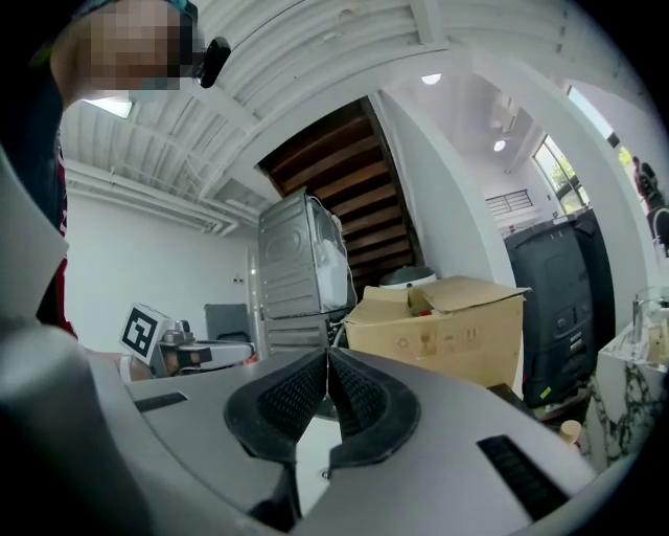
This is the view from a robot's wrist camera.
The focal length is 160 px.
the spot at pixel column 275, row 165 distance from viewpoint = 150 cm.
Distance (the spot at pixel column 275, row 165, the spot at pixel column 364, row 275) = 196 cm.
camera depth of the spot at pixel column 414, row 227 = 212 cm.
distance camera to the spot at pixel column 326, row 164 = 147 cm.
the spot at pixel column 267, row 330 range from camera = 99 cm.
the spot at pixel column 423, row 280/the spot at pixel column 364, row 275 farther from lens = The spot at pixel column 364, row 275.
